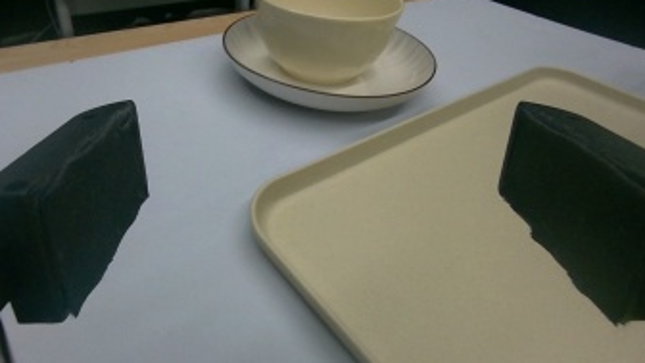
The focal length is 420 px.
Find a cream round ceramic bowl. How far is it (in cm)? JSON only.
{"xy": [302, 22], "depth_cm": 29.3}
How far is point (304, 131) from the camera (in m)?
0.30
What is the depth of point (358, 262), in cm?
20.7
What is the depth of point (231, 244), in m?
0.21
